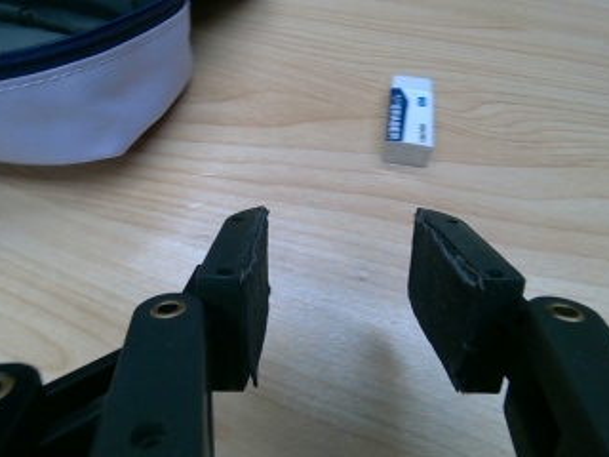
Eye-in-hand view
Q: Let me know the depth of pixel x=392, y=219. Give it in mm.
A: Roughly 146 mm.
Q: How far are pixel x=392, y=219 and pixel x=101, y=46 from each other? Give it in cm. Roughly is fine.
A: Around 11 cm, point to point.
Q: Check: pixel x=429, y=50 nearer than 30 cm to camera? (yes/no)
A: Yes
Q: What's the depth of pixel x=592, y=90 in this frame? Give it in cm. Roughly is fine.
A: I'd estimate 19 cm.
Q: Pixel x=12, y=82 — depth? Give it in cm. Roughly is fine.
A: Close to 12 cm.
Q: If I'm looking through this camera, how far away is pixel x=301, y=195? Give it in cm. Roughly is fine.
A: Close to 15 cm.
